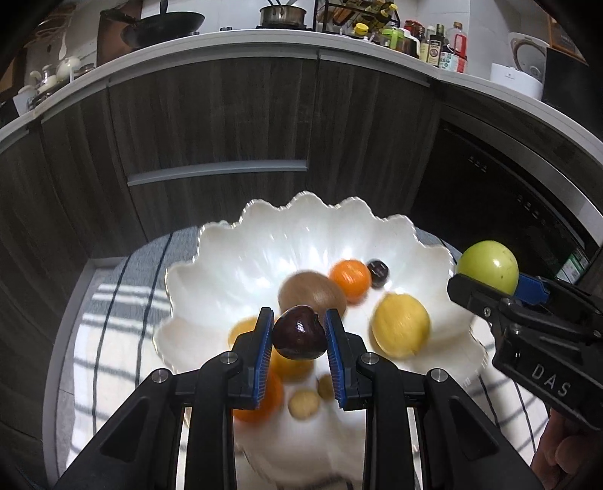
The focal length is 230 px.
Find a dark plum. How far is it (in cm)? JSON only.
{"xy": [299, 332], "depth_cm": 10.3}
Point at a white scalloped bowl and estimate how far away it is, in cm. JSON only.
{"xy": [264, 241], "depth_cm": 25.7}
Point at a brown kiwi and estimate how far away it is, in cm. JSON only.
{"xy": [309, 292], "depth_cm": 19.1}
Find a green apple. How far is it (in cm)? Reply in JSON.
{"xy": [488, 266], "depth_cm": 10.4}
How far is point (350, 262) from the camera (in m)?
0.232
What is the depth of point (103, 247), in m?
0.711
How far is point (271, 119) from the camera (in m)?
0.541
